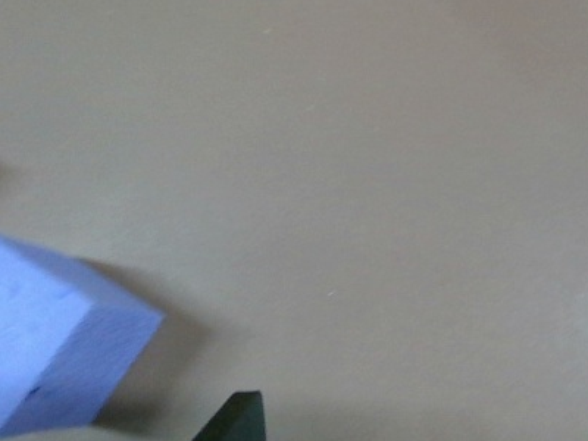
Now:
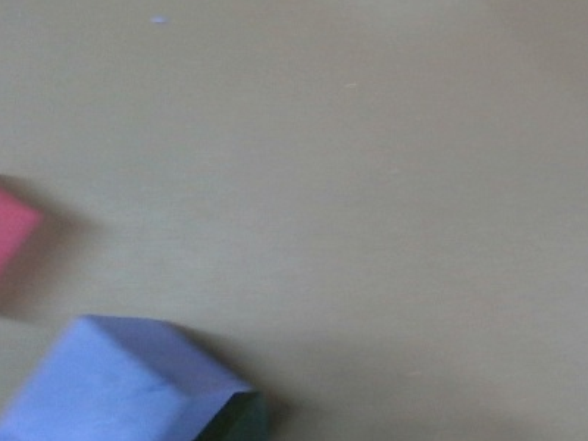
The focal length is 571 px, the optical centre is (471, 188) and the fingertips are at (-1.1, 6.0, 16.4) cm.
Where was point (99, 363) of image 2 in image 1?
[3, 274]
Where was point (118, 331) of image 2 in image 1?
[26, 249]
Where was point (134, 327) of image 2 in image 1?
[44, 253]
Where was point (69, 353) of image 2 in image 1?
out of view
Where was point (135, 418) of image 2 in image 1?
[38, 325]
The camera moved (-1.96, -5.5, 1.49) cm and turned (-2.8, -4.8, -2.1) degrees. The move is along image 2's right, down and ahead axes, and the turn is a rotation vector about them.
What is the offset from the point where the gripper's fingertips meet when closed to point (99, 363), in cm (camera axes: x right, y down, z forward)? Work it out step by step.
Same point in image 1: (3, 274)
Lens distortion: small
Without the rotation = (3, 274) rotated by (2.8, 4.8, 2.1) degrees = (78, 226)
Parallax in y = 226 - 363 = -137 px
Pixels from centre = 226 - 188 = 38 px
Depth = (focal length · move down - pixels from centre · move ahead) / parallax = (571 · (-5.5) - 38 · 1.49) / (-137) = (-3140.5 - 56.62) / (-137) = -3197.12 / (-137) = 23.3 cm
Right of the camera ≈ -15.3 cm
Down from the camera ≈ 7.3 cm
Offset = (right, down, depth) - fingertips = (-15.3, 7.3, 23.3) - (-1.1, 6.0, 16.4) = (-14.2, 1.3, 6.9) cm
Would the fingertips close on that exact spot? no
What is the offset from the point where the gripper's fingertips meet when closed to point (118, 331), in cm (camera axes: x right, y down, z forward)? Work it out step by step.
Same point in image 1: (26, 249)
Lens distortion: small
Without the rotation = (26, 249) rotated by (2.8, 4.8, 2.1) degrees = (98, 204)
Parallax in y = 204 - 331 = -127 px
Pixels from centre = 204 - 188 = 16 px
Depth = (focal length · move down - pixels from centre · move ahead) / parallax = (571 · (-5.5) - 16 · 1.49) / (-127) = (-3140.5 - 23.84) / (-127) = -3164.34 / (-127) = 24.9 cm
Right of the camera ≈ -15.6 cm
Down from the camera ≈ 6.3 cm
Offset = (right, down, depth) - fingertips = (-15.6, 6.3, 24.9) - (-1.1, 6.0, 16.4) = (-14.5, 0.3, 8.5) cm
Would the fingertips close on that exact spot? no
